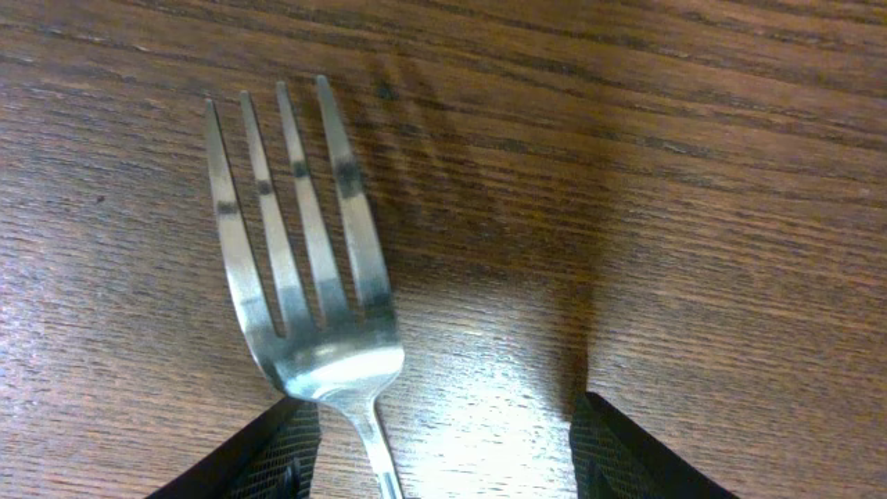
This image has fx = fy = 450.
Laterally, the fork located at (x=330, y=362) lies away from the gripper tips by 2.1 cm to the left.
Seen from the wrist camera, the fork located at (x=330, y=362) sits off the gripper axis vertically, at 1.4 cm up.
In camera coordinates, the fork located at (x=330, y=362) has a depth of 8.9 cm.
